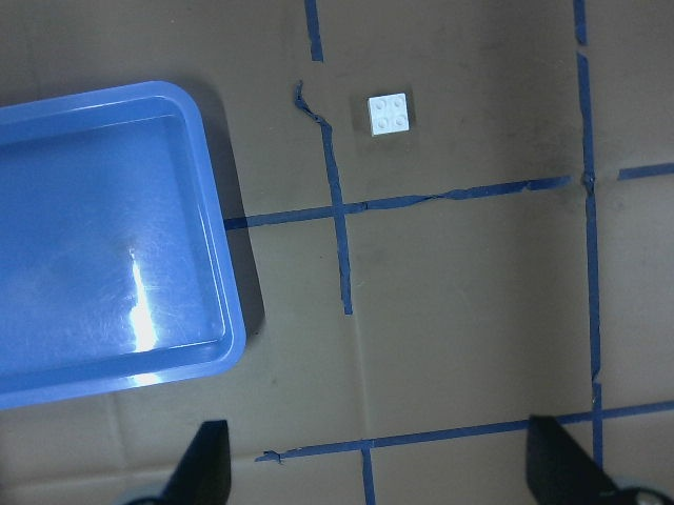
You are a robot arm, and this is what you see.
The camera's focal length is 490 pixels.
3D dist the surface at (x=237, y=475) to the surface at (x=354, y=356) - 17 centimetres
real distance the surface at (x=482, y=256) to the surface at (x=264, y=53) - 28 centimetres
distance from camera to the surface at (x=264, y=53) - 44 centimetres
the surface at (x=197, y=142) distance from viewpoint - 42 centimetres
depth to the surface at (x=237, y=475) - 50 centimetres
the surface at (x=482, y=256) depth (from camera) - 47 centimetres
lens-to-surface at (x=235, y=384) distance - 48 centimetres
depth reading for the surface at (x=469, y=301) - 48 centimetres
